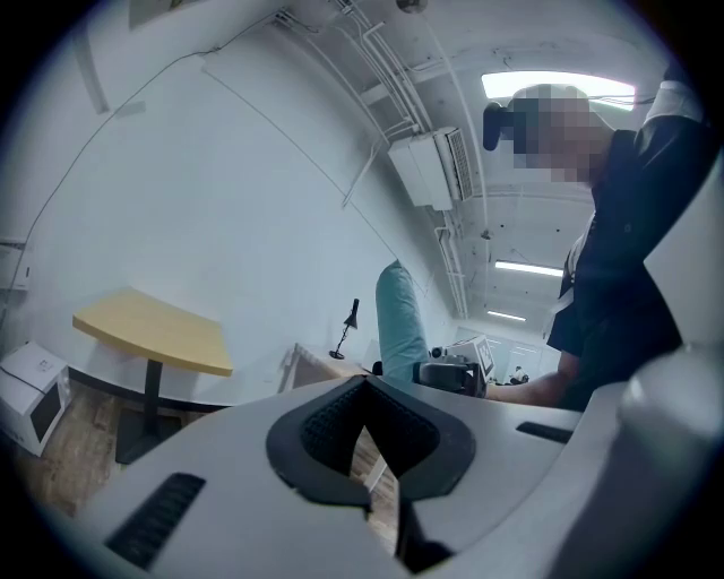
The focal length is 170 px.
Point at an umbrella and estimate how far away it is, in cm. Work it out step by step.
Pixel: (401, 321)
Edge pixels: (378, 325), (421, 320)
Size in pixels = √((421 − 378)² + (325 − 320)²) = 43 px
Actual size ≈ 5.9 cm
Depth = focal length × actual size ÷ size in pixels = 170 × 5.9 ÷ 43 = 23.3 cm
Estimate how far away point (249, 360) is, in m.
1.091
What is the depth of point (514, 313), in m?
4.768
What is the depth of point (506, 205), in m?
2.185
